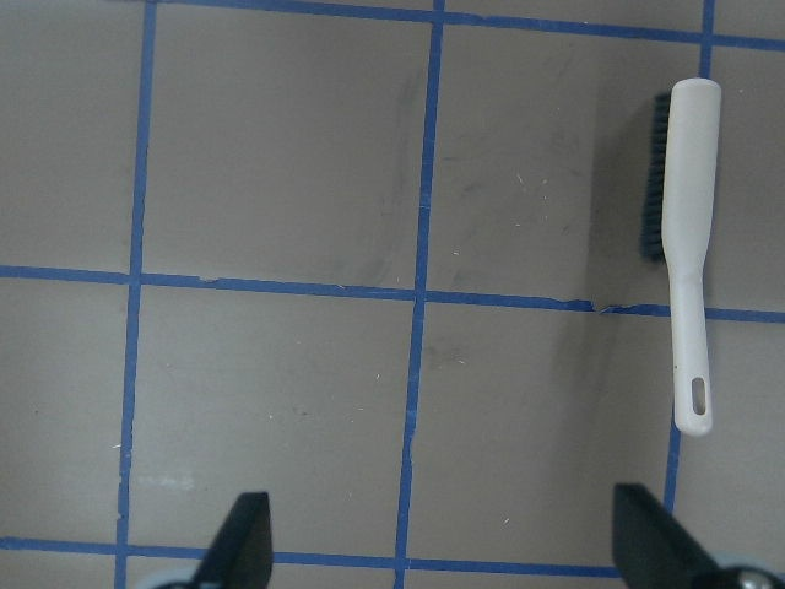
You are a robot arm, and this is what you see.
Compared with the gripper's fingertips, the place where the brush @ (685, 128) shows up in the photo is higher.
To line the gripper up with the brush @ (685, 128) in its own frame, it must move 15.8cm up.
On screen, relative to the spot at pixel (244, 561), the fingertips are higher.
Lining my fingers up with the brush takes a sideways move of 21.1cm to the right.
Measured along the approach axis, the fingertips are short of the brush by 30.2cm.
